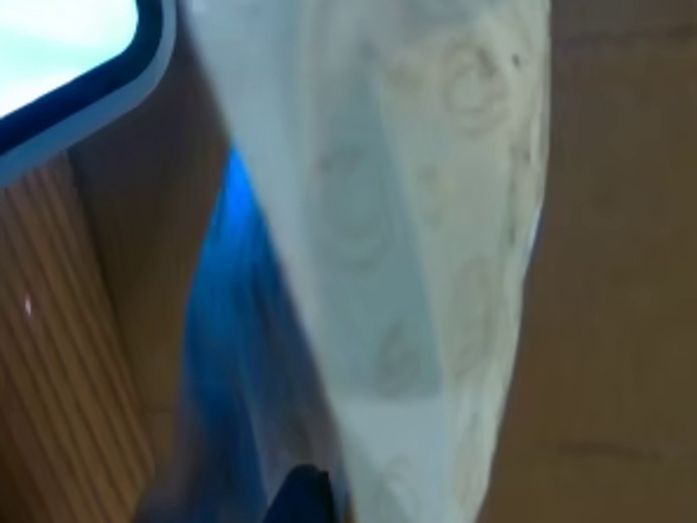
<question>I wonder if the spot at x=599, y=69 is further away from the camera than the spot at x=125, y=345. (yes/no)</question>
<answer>No.</answer>
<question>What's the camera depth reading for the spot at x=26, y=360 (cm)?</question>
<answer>Close to 26.2 centimeters.</answer>
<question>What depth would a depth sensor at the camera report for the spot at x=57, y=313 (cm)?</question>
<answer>The camera is 27.5 centimeters from the spot at x=57, y=313.</answer>
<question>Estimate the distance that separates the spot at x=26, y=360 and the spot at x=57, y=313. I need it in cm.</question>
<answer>Somewhere around 2.0 centimeters.</answer>
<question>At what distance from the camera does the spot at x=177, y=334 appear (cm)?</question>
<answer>31.0 centimeters from the camera.</answer>
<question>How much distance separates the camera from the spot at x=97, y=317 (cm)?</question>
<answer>Its depth is about 29.5 centimeters.</answer>
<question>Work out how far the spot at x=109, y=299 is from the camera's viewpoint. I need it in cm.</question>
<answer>30.0 centimeters, roughly.</answer>
